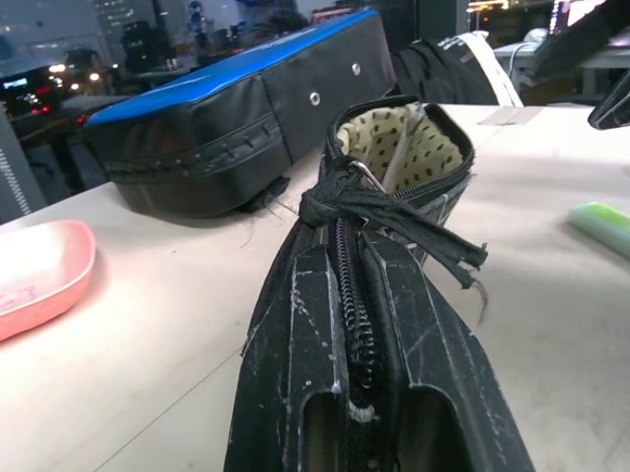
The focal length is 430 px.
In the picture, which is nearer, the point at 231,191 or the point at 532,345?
the point at 532,345

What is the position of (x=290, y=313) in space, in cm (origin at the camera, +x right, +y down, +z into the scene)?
(-0.4, 1.2, 6.7)

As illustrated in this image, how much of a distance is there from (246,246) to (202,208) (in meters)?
0.06

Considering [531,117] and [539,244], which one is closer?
[539,244]

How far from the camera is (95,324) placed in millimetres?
295

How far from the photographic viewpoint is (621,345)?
0.21 m

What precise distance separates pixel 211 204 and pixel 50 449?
0.22 m

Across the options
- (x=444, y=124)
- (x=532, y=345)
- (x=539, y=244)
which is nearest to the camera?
(x=444, y=124)

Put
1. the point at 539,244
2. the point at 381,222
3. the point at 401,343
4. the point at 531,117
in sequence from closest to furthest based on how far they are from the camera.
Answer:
the point at 401,343 → the point at 381,222 → the point at 539,244 → the point at 531,117

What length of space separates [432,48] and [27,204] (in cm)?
80.5

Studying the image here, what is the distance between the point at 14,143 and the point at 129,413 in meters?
0.64

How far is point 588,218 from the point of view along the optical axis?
0.30 m

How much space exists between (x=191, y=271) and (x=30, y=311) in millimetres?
111

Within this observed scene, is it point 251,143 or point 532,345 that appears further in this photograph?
point 251,143

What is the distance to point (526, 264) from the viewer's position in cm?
28.3

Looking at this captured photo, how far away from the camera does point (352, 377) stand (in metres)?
0.07

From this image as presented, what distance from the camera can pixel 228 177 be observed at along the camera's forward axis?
37.2 centimetres

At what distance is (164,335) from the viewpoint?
27.5cm

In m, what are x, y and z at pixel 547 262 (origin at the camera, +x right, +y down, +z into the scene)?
(0.152, 0.017, 0.283)

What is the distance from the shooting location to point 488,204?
0.36 meters

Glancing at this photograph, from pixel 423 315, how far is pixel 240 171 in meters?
0.33

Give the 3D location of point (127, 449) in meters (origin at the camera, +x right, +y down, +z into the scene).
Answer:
(-0.089, 0.102, 0.201)

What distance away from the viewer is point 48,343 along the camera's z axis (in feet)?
0.93
